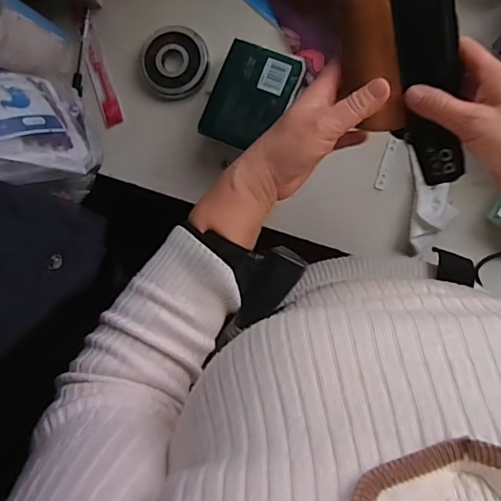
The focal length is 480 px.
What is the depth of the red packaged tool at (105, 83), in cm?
62.7
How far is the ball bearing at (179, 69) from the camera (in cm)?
61.0
